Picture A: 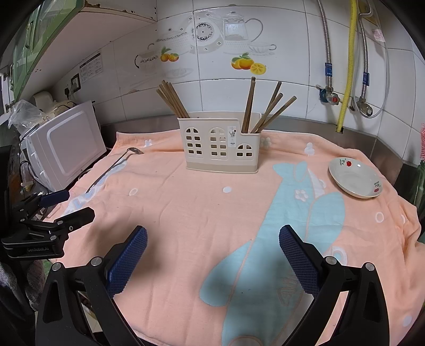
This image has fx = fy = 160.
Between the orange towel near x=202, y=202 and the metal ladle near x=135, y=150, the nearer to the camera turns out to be the orange towel.
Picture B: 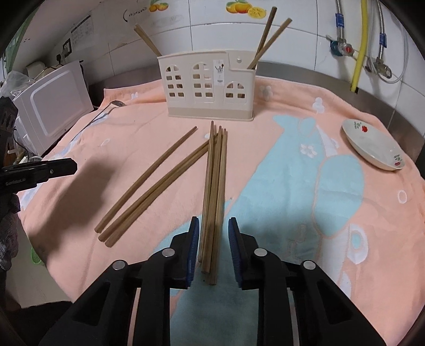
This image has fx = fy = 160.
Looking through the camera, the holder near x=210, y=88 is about 27 cm away.
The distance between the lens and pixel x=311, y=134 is 28 cm.
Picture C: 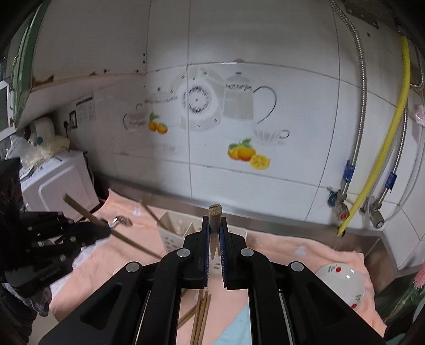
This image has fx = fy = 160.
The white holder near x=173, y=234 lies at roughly 32 cm from the camera.
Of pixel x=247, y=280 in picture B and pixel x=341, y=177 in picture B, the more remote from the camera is pixel x=341, y=177 in picture B.
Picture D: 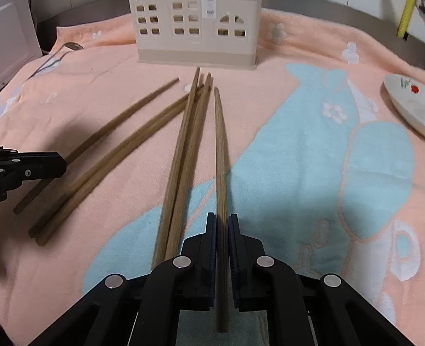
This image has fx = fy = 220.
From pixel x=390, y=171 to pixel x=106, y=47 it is 53 cm.
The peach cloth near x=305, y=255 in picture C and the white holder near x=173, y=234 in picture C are 37 cm apart.
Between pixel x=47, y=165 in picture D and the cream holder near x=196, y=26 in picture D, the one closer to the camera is pixel x=47, y=165 in picture D.
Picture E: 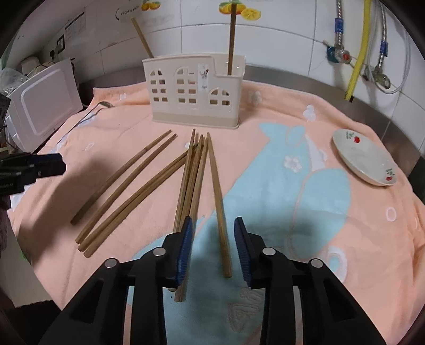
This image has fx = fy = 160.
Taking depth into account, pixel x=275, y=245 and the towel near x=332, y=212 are 10 cm apart.
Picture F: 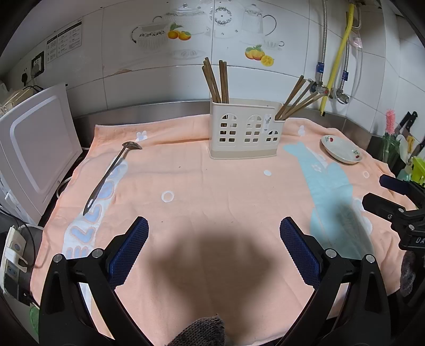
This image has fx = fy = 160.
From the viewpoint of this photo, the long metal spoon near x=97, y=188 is 29 cm away.
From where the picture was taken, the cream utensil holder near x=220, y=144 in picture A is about 37 cm away.
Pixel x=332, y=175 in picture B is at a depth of 20 cm.
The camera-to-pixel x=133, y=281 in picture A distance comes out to 20 cm.
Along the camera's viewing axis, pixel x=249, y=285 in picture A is 19 cm out.
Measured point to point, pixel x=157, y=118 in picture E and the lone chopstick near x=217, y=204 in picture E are 25 cm apart.
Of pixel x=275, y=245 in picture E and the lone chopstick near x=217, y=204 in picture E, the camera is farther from the lone chopstick near x=217, y=204 in picture E.
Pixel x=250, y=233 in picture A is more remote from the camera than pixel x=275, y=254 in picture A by 4 cm.
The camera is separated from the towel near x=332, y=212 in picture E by 17 cm.
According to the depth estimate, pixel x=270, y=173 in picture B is 21 cm from the camera.
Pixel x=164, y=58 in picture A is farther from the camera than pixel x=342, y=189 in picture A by 9 cm.
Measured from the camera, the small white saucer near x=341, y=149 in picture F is 49 cm away.
